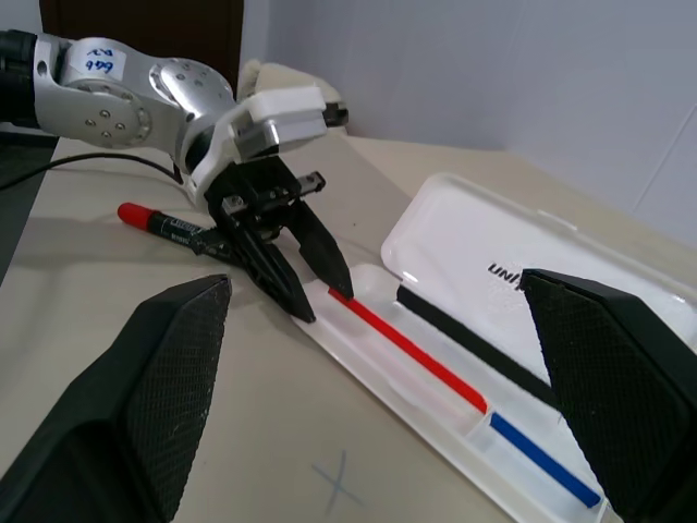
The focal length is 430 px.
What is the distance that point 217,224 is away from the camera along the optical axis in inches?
12.13

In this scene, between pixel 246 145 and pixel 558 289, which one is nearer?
pixel 558 289

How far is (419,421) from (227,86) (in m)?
0.260

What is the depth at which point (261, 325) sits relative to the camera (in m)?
0.284

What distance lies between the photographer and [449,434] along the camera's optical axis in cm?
23.4

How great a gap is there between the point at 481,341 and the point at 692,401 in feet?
0.840

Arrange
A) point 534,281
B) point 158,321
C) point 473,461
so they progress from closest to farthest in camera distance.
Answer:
point 158,321, point 534,281, point 473,461

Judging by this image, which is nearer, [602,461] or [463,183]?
[602,461]

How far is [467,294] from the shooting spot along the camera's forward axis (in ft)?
1.037

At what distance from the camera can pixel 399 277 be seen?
13.30 inches

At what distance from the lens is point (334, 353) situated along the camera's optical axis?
0.273 metres

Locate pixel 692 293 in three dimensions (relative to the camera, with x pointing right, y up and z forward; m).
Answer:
(0.219, -0.020, 0.265)

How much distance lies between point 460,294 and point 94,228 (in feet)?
0.991

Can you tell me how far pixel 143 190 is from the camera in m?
0.423

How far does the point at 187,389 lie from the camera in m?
0.074

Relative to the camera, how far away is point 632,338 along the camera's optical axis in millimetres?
66

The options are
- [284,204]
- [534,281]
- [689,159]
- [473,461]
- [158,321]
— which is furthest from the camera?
[689,159]

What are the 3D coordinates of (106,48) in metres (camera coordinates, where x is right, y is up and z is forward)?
(-0.152, 0.137, 0.273)

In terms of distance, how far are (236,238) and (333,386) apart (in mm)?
121

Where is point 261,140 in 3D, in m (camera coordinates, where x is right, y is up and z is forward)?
(-0.042, 0.063, 0.224)

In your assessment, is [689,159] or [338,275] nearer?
[338,275]
